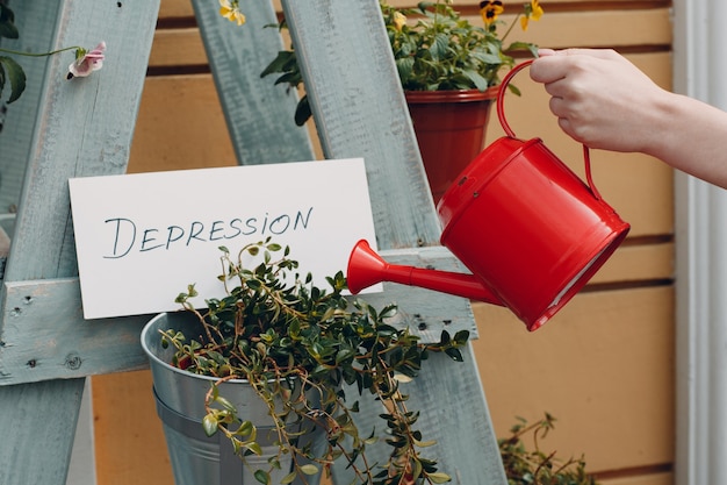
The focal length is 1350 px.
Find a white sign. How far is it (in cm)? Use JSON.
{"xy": [206, 219], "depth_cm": 137.9}
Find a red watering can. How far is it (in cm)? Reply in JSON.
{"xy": [512, 230], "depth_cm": 126.6}
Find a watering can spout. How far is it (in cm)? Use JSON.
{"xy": [411, 276], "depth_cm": 133.8}
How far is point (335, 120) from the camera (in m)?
1.411
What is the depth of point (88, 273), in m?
1.346
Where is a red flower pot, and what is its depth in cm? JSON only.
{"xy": [448, 130], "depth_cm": 156.6}
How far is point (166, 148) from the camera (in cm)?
190.4
